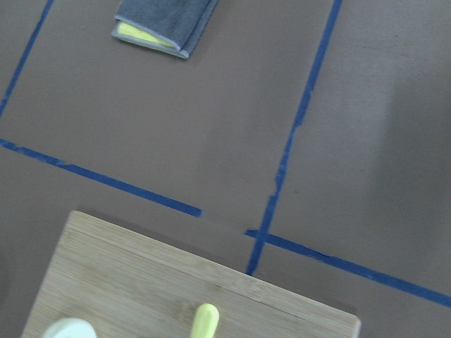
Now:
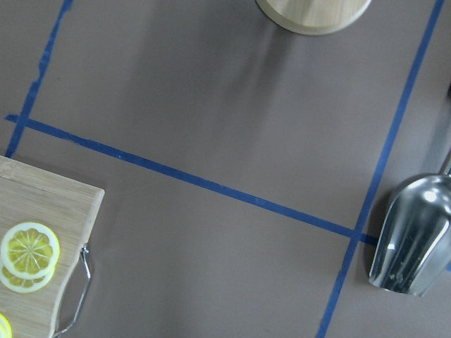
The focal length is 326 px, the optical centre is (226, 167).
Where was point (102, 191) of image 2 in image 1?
[358, 319]
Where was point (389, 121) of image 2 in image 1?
out of view
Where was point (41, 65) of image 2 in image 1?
[277, 178]
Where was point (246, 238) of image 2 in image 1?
out of view
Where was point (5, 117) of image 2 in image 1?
[245, 233]
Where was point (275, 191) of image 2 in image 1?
out of view
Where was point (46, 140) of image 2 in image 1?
[287, 257]
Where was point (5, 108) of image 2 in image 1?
[244, 223]
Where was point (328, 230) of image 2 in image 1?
out of view
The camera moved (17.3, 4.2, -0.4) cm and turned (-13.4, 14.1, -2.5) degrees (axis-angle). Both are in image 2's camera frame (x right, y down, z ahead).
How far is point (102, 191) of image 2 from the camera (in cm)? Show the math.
Match in image 1: (358, 319)
Lens distortion: small
With the camera's turn undone = (358, 319) rotated by (13.4, -14.1, 2.5) degrees = (261, 231)
Disparity in x = 261 − 102 = 159 px
Pixels from centre = 261 − 226 = 35 px
Depth = (focal length × move right − pixels from centre × move ahead) / disparity = (326 × 17.3 − 35 × (-0.4)) / 159 = (5639.8 − (-14)) / 159 = 5653.8 / 159 = 35.6 cm
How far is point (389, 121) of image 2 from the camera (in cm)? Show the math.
Match in image 1: out of view, so can't triangulate
Estimated depth ≈ 38.4 cm
